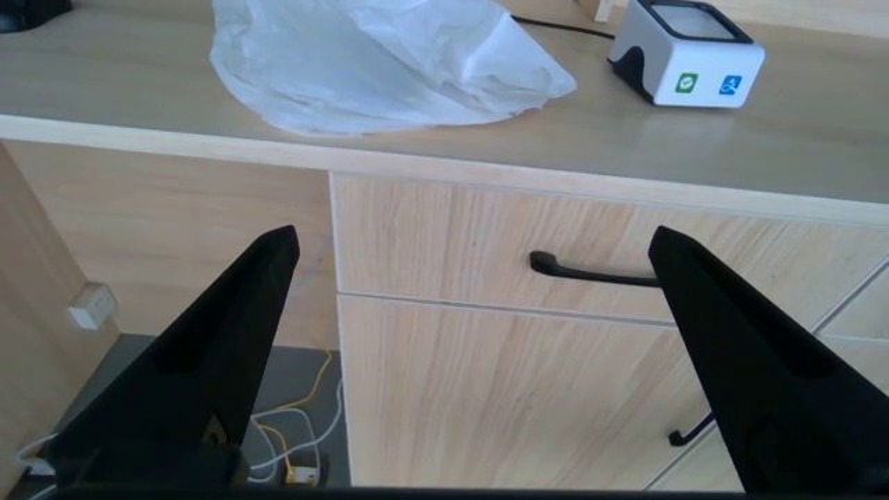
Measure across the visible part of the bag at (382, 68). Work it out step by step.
Physical size ~ 23.0 cm
Edge pixels: (214, 68), (563, 68)
Size in the image = 563 - 214 = 349 px
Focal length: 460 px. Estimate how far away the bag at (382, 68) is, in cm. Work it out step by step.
Depth = focal length * physical size / size in the image = 460 * 23.0 / 349 = 30.3 cm
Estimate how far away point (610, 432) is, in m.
0.56
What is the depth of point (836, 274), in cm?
36.8
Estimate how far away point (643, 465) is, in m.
0.62
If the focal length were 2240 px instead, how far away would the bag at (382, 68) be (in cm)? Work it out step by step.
Depth = focal length * physical size / size in the image = 2240 * 23.0 / 349 = 147.6 cm
